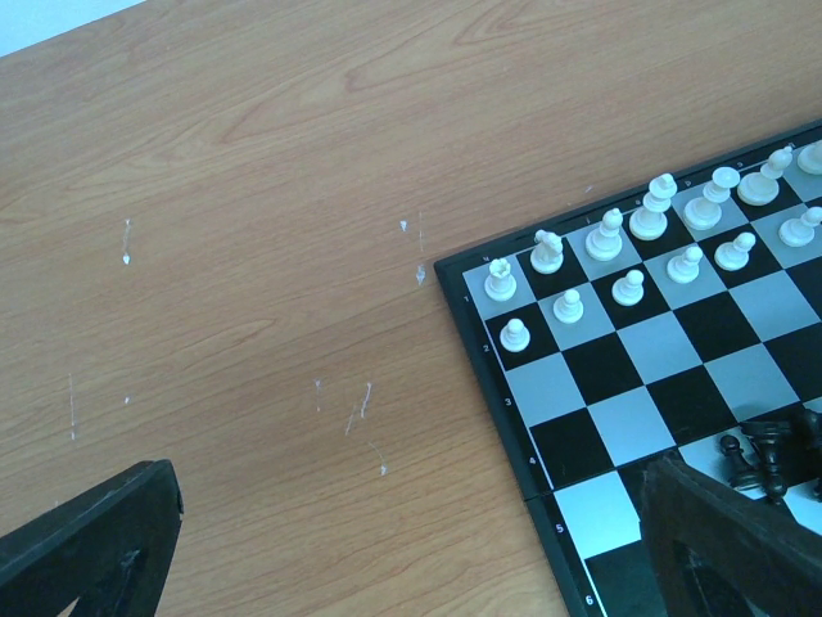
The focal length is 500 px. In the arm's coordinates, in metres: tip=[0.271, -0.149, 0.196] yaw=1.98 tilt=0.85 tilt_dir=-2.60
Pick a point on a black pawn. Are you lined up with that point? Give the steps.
Black pawn: at (746, 476)
Spot straight below the gripper: (464, 513)
Error right in the image ≈ 0.130 m
Error up in the image ≈ 0.014 m
Image right, in the arm's axes = (cos(yaw), sin(yaw)) = (cos(1.98), sin(1.98)) = (-0.398, 0.917)
Image up, in the arm's axes = (-sin(yaw), cos(yaw)) = (-0.917, -0.398)
Move = error right × image right + error up × image up = 0.130 × (-0.398, 0.917) + 0.014 × (-0.917, -0.398) = (-0.065, 0.114) m
Target = tip + move = (0.271, -0.149) + (-0.065, 0.114) = (0.206, -0.035) m
Distance to move = √((-0.065)² + 0.114²) = 0.131 m
Lined up (within 0.02 m)? 0.131 ≥ 0.02, so no
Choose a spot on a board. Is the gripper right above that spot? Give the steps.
Board: at (618, 388)
Spot straight below the gripper: (464, 513)
Error right in the image ≈ 0.082 m
Error up in the image ≈ 0.059 m
Image right, in the arm's axes = (cos(yaw), sin(yaw)) = (cos(1.98), sin(1.98)) = (-0.398, 0.917)
Image up, in the arm's axes = (-sin(yaw), cos(yaw)) = (-0.917, -0.398)
Move = error right × image right + error up × image up = 0.082 × (-0.398, 0.917) + 0.059 × (-0.917, -0.398) = (-0.087, 0.052) m
Target = tip + move = (0.271, -0.149) + (-0.087, 0.052) = (0.184, -0.097) m
Distance to move = √((-0.087)² + 0.052²) = 0.101 m
Lined up (within 0.02 m)? 0.101 ≥ 0.02, so no
